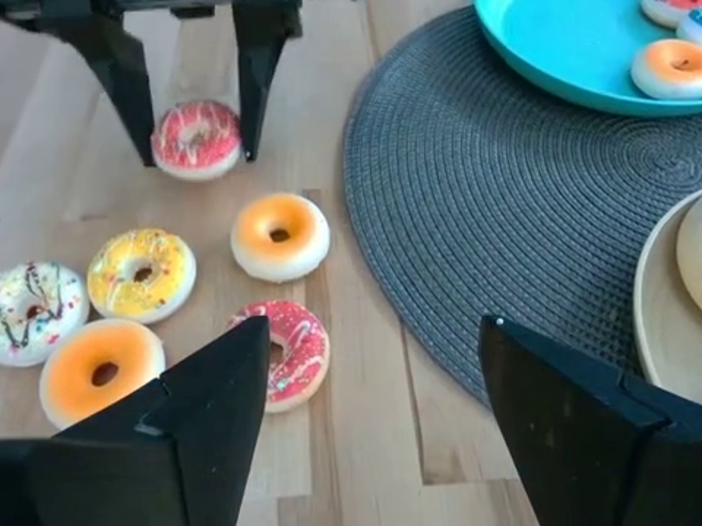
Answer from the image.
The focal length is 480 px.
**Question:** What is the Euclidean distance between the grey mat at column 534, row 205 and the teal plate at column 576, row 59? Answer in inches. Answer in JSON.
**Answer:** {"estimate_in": 5.3}

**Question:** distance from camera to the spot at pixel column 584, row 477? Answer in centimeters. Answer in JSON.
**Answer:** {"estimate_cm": 7.6}

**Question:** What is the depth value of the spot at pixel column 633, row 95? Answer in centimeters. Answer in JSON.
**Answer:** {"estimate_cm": 30.2}

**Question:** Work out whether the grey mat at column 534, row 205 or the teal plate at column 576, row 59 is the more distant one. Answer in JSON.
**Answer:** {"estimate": "teal plate"}

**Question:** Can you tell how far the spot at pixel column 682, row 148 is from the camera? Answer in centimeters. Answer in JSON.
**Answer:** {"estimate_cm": 28.3}

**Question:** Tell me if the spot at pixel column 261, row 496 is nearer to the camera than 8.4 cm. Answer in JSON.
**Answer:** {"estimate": false}

